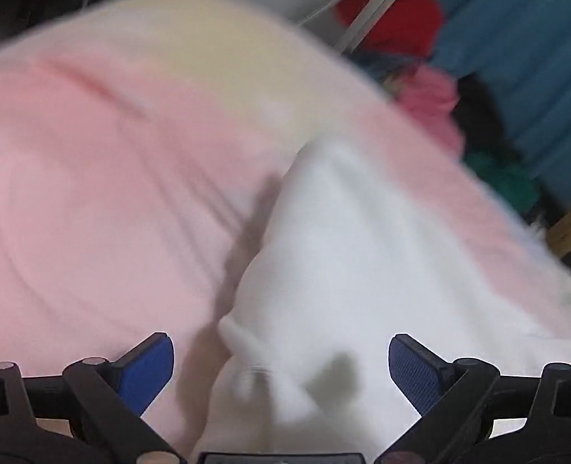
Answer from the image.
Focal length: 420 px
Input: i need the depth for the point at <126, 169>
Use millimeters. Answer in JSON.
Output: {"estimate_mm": 266}
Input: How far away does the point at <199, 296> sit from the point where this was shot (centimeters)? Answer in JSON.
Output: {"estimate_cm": 24.3}
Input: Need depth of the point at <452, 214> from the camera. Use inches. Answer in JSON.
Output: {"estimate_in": 22.9}
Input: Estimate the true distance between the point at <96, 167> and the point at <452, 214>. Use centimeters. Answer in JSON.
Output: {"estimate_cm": 49.5}
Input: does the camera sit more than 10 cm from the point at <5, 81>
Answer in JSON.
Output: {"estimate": true}
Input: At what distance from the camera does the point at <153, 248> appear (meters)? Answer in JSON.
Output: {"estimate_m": 0.245}
